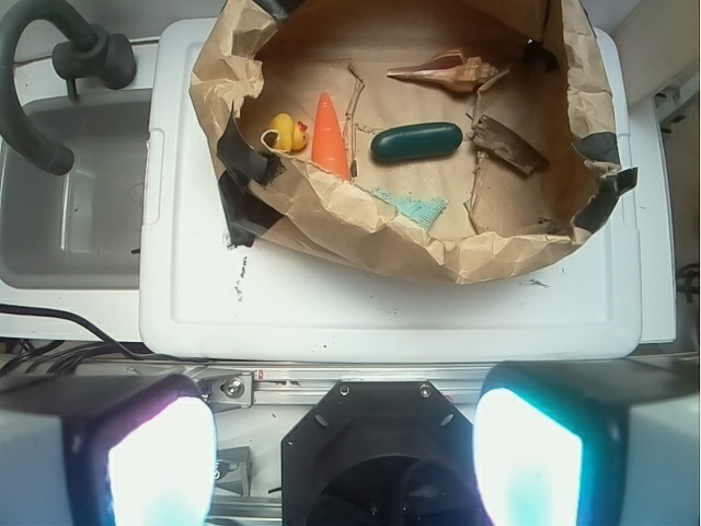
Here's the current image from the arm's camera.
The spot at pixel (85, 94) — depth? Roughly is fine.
318mm
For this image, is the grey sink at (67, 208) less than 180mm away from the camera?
no
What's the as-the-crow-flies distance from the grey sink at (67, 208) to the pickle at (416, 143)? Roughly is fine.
310mm
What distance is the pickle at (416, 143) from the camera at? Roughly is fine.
282mm
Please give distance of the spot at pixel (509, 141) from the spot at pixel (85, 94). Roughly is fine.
379mm
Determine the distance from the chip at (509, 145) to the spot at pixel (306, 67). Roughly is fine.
183mm
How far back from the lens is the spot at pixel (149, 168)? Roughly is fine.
303mm
